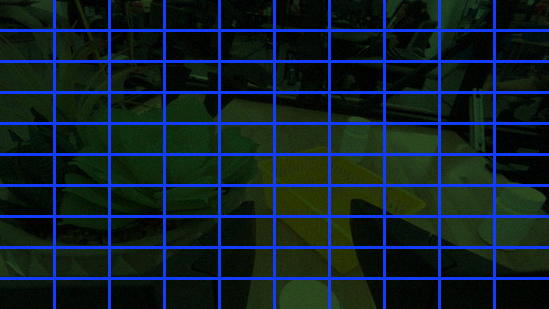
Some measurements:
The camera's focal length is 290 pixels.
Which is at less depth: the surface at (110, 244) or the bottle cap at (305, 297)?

The surface at (110, 244).

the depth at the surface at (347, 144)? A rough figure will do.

About 51 cm.

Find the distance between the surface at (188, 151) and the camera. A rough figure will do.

About 15 cm.

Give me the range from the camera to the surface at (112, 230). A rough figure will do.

About 13 cm.

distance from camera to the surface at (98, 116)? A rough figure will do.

About 15 cm.

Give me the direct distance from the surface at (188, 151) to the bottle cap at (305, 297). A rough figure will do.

About 10 cm.

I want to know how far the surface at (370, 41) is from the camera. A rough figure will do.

About 138 cm.

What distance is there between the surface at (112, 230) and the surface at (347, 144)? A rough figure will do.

About 44 cm.

